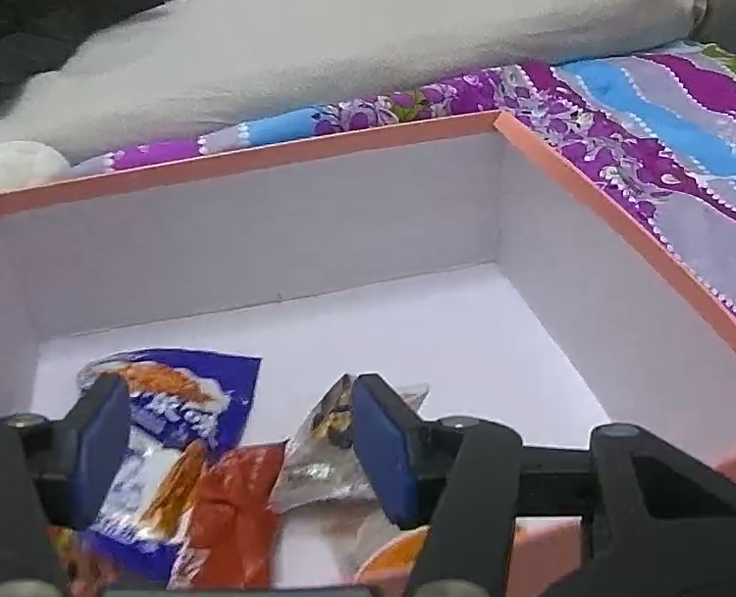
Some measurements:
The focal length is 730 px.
- Which lies at the greater depth: the surface at <190, 74> or the surface at <258, 449>? Reply in plain English.
- The surface at <190, 74> is deeper.
- Tell me: the surface at <686, 413> or the surface at <64, 186>, which is nearer the camera? Reply in plain English.
- It's the surface at <686, 413>.
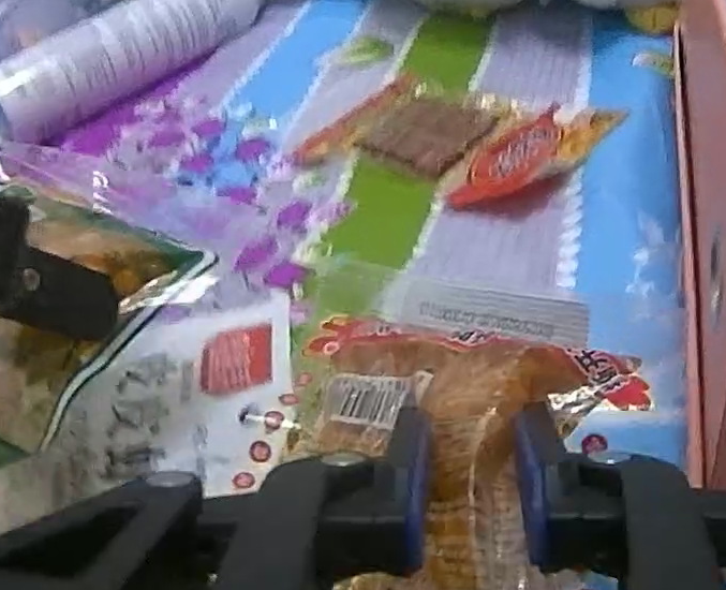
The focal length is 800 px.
- Which lies at the greater depth: the surface at <197, 153> or the surface at <73, 357>? Reply in plain English.
- The surface at <197, 153> is deeper.
- Tell me: the surface at <539, 515> or the surface at <242, 122>, which is nearer the camera? Reply in plain English.
- It's the surface at <539, 515>.
